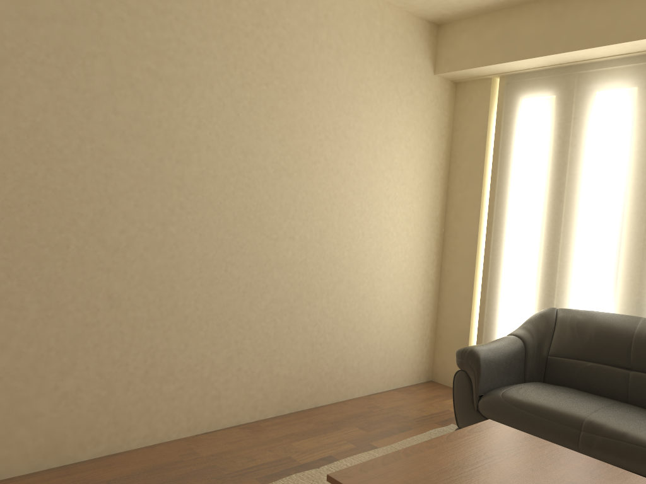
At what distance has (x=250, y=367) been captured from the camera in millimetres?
3655

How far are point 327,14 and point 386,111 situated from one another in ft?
2.78

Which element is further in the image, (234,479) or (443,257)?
(443,257)

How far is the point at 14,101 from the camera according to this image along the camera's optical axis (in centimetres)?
263

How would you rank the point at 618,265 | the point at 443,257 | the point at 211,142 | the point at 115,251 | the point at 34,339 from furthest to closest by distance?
the point at 443,257 > the point at 618,265 > the point at 211,142 > the point at 115,251 > the point at 34,339

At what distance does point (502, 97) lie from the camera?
445 cm

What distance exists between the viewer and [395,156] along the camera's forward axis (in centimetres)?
438

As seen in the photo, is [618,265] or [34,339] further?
[618,265]

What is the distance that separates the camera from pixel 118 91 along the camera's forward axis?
9.66ft

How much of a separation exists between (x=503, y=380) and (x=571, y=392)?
403 millimetres

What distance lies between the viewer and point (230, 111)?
3.39 m

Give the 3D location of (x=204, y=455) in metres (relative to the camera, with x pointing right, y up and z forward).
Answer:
(-0.67, -1.21, 3.16)

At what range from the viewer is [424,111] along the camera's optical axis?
456 cm

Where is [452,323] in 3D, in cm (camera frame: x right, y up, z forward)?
(110, -70, 478)

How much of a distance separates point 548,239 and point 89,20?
3313mm

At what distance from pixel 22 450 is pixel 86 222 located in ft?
3.87

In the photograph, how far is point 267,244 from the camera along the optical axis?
365 cm

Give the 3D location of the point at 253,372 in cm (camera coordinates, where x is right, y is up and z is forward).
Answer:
(-45, -86, 368)

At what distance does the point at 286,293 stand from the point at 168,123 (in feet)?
4.46

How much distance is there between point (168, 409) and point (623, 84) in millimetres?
3593

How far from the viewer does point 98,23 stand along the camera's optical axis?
285 cm

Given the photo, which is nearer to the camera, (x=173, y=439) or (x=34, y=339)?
(x=34, y=339)

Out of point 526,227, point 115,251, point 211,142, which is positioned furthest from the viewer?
point 526,227
